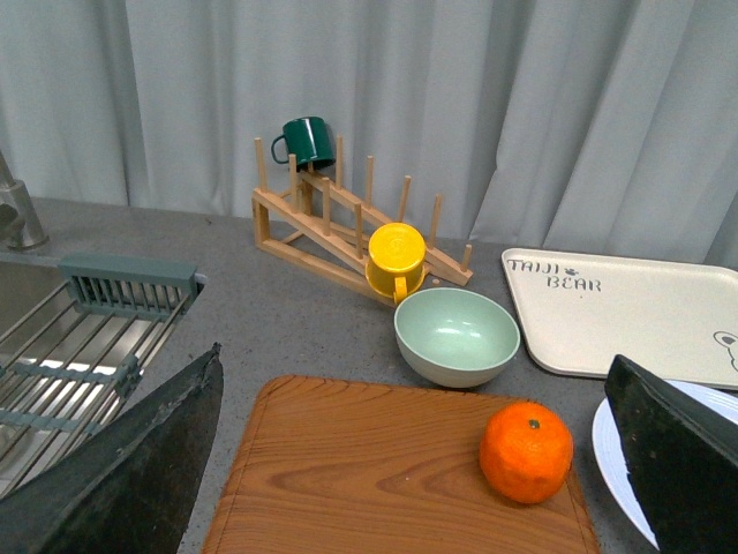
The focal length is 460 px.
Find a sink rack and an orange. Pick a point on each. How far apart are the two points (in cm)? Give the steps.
Sink rack: at (81, 346), depth ≈ 62.3 cm
Orange: at (527, 451), depth ≈ 35.8 cm
Gap across the image ≈ 51.8 cm
Depth gap = 62.3 - 35.8 = 26.5 cm
Straight-line distance = sqrt(gap across the image^2 + depth gap^2) = sqrt(51.8^2 + 26.5^2) = 58.2 cm
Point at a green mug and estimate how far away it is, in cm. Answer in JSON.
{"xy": [308, 142], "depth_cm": 70.3}
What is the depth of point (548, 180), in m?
0.74
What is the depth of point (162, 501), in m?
0.08
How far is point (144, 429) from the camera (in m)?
0.07
